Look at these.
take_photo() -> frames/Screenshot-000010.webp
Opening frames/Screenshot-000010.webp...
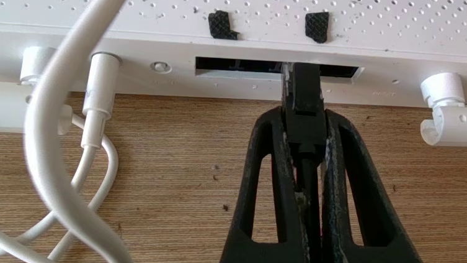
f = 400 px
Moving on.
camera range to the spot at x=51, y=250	12 cm
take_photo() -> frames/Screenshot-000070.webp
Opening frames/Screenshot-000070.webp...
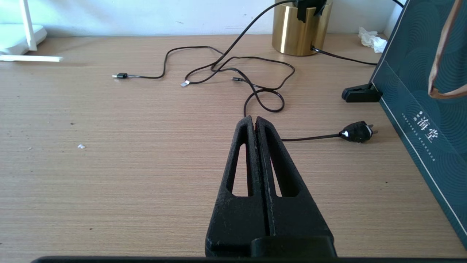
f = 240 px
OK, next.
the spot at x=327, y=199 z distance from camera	30 cm
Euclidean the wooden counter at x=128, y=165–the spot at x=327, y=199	27 cm
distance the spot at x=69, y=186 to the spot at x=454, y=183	48 cm
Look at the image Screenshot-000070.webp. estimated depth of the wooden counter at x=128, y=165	34 cm
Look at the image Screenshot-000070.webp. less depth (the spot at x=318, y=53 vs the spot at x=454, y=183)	The spot at x=454, y=183
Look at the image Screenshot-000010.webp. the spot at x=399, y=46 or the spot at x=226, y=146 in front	The spot at x=399, y=46
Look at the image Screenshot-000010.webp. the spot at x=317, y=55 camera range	12 cm
